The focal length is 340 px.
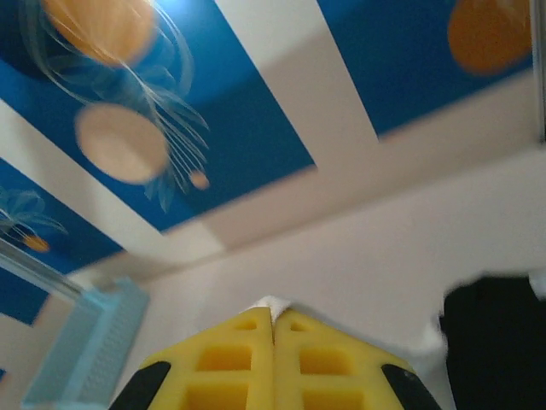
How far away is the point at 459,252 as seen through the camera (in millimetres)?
527

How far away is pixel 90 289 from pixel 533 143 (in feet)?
3.524

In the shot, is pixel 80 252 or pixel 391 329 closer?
pixel 391 329

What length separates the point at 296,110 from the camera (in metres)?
0.576

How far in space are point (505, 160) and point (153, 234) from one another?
0.751 meters

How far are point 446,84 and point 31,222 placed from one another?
36.31 inches

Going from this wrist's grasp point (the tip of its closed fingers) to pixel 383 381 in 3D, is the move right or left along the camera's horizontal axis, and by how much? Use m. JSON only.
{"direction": "right", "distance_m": 0.018}

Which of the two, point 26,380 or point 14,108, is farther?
point 26,380

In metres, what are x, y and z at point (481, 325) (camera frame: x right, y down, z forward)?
(0.258, 0.148, 0.407)

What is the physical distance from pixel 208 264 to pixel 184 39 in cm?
53.1

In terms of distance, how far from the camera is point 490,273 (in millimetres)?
482

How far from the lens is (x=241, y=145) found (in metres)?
0.629

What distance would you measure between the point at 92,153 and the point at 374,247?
22.49 inches

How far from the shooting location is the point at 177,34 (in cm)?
49.8

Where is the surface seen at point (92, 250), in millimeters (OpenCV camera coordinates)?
(-463, 118, 862)

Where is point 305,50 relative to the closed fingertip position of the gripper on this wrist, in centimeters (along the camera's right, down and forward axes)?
(5.1, -26.8, 41.4)

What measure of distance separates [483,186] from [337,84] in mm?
312

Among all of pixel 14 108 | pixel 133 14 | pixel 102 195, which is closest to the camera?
pixel 133 14

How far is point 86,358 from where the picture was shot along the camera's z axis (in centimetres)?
85.6

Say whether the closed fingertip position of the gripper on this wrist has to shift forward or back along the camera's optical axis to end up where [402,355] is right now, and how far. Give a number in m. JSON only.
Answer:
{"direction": "forward", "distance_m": 0.380}

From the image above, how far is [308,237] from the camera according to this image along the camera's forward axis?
0.726m

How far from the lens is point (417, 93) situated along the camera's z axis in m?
0.547

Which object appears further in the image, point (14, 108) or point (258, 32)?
point (14, 108)

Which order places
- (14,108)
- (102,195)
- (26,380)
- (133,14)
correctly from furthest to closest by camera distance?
(26,380) > (102,195) > (14,108) > (133,14)

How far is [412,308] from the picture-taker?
0.509 m

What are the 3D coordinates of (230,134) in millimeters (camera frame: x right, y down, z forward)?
(-74, -129, 612)

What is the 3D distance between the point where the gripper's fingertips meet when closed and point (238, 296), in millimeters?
653
